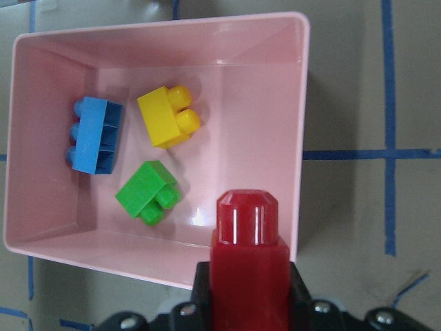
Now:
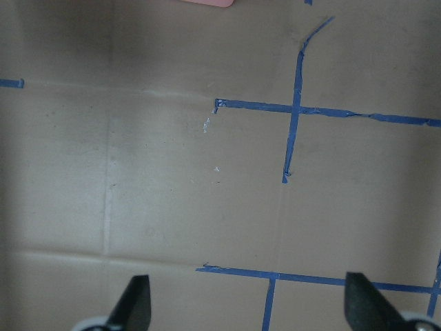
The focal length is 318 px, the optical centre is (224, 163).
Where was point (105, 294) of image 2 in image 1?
out of view
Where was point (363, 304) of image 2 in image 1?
on the gripper
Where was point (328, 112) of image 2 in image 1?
out of view
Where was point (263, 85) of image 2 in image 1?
out of view
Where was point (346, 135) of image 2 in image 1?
out of view
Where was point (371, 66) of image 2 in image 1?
out of view
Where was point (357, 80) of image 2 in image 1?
out of view
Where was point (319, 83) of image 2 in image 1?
out of view
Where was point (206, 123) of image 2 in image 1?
out of view
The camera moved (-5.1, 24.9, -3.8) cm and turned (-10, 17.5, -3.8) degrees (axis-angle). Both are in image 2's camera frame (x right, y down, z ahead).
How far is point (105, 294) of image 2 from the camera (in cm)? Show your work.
In image 1: out of view, so can't triangulate
Estimated depth ≈ 48.1 cm
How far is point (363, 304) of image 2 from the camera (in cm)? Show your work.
In image 1: it moves with the camera, so can't triangulate
Estimated depth ≈ 12.6 cm
